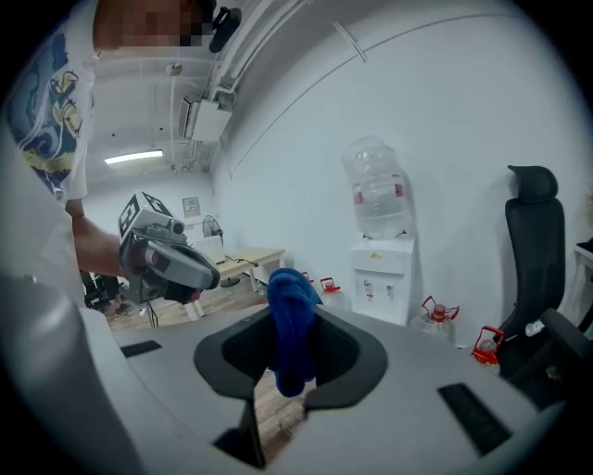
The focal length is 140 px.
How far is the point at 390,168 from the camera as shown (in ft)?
1.768

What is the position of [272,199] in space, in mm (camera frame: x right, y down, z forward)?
(-282, -409, 1573)

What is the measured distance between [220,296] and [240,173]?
80.36 inches

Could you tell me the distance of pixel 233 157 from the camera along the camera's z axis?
2.191 meters

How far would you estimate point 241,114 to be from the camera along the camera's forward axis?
1776 millimetres

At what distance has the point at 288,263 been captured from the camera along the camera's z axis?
5.201ft

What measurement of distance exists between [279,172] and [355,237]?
101.9cm

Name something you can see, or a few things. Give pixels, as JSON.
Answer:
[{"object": "crumpled blue fabric cloth", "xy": [290, 321]}]

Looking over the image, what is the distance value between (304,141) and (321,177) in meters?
0.386

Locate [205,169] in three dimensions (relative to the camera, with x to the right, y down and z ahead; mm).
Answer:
(-2629, -1885, 3354)

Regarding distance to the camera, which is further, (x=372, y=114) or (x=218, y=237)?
(x=218, y=237)

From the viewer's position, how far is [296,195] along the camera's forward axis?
1.299 metres

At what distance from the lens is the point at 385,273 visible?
57.0cm

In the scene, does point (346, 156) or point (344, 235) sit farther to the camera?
point (344, 235)

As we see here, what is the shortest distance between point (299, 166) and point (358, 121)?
607 mm

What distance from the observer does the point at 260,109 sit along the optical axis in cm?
141.1

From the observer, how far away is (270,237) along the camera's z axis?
5.782 ft

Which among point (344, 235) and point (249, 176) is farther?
point (249, 176)
